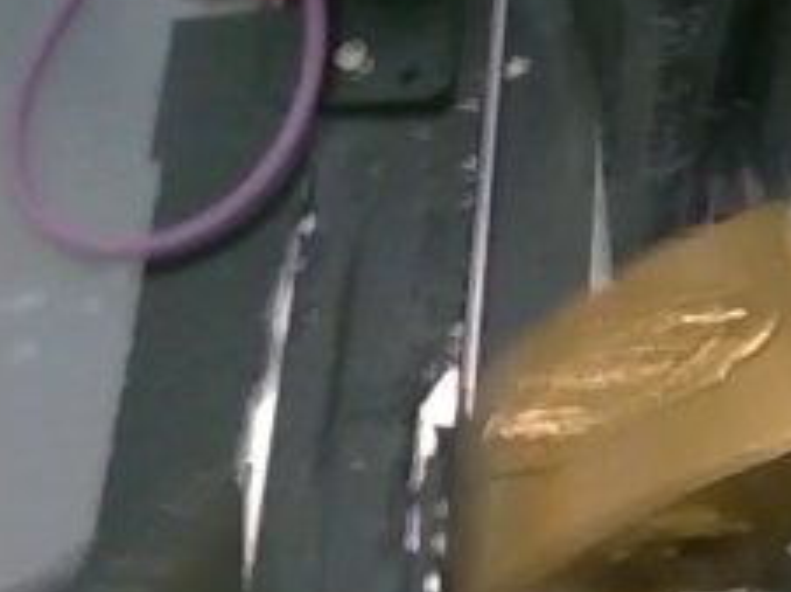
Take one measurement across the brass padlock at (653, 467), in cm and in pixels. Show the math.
Actual size ≈ 2.6 cm
Opposite edges: (586, 298), (703, 591)
Size in the image = √((703 − 586)² + (591 − 298)²) = 315 px
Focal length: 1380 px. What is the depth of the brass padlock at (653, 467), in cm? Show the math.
Distance = focal length × actual size ÷ size in the image = 1380 × 2.6 ÷ 315 = 11.4 cm
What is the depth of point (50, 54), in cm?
54.3
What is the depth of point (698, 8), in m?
0.134
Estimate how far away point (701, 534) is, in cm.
10.4
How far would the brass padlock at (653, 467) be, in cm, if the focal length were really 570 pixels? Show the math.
Distance = focal length × actual size ÷ size in the image = 570 × 2.6 ÷ 315 = 4.7 cm
